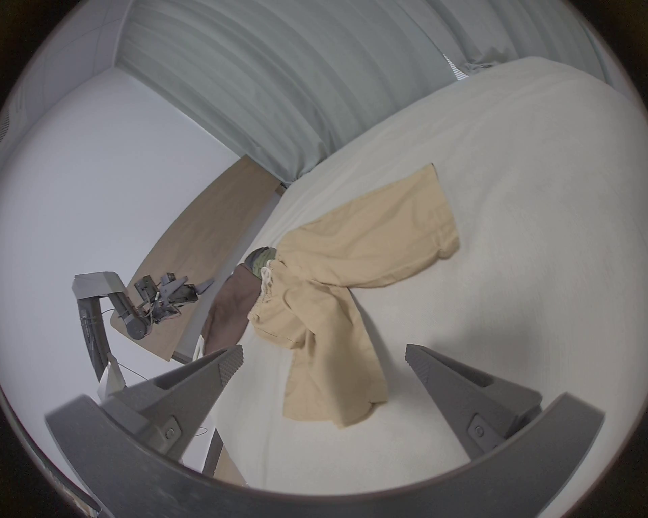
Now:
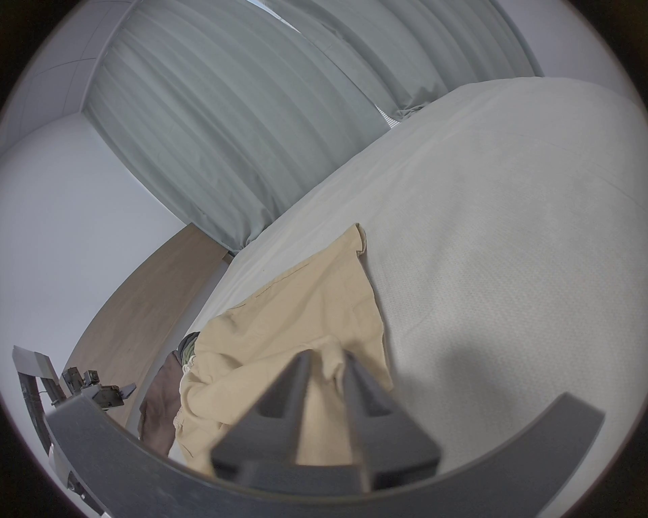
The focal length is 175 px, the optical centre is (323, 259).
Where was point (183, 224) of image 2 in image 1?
[237, 156]
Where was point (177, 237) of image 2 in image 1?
[233, 168]
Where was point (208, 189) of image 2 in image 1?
[264, 122]
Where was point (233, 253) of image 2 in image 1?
[285, 184]
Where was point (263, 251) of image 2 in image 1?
[327, 181]
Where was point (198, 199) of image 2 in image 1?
[253, 132]
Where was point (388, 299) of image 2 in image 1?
[454, 210]
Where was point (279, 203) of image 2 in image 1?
[335, 138]
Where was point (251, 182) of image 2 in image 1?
[309, 116]
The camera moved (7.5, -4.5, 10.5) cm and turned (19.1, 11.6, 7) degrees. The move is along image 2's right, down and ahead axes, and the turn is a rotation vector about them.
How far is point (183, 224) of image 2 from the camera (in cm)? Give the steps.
Match in image 1: (237, 156)
Lens distortion: too large to triangulate
Estimated depth ≈ 118.2 cm
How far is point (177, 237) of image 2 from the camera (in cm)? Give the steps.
Match in image 1: (233, 168)
Lens distortion: too large to triangulate
Estimated depth ≈ 102.5 cm
